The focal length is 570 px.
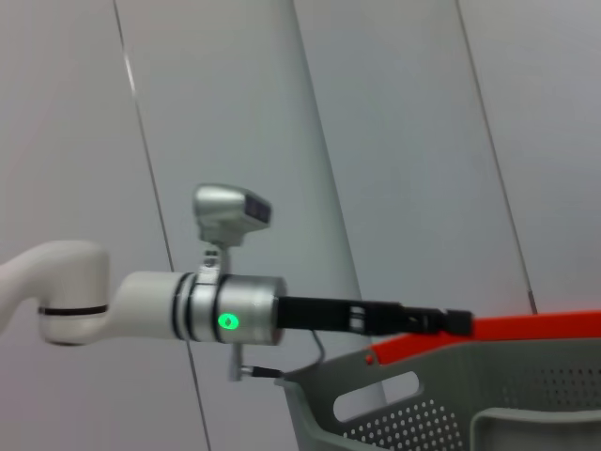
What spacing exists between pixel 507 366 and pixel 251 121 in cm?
55.9

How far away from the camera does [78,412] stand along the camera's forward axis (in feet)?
2.583

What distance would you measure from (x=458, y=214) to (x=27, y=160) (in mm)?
591

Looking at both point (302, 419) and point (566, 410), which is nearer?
point (302, 419)

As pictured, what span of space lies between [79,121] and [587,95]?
67.2 centimetres

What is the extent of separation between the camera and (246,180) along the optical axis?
92.7 cm

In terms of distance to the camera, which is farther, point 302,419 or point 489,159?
point 489,159

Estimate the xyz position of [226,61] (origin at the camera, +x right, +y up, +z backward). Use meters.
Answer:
(-0.132, 0.274, -0.941)

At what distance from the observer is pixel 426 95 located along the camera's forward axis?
687 mm

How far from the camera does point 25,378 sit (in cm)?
76.6

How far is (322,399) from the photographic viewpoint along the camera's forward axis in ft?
1.851

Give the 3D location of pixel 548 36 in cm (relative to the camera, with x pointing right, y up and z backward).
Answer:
(22.1, 17.5, -52.5)

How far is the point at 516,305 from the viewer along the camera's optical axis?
0.605m

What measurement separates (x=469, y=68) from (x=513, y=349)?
0.989ft

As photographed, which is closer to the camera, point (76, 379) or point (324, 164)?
point (76, 379)

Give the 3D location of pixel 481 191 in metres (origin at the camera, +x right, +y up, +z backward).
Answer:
(0.192, 0.040, -0.628)

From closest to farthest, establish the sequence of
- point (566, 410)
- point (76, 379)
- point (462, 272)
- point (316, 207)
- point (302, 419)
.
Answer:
1. point (302, 419)
2. point (566, 410)
3. point (462, 272)
4. point (76, 379)
5. point (316, 207)

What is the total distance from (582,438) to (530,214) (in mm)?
354

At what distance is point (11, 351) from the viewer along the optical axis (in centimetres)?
76.3

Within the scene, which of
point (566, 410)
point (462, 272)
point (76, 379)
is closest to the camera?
point (566, 410)

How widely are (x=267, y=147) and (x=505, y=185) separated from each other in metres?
0.453

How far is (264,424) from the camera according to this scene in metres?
0.886

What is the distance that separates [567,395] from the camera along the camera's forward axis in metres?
0.545
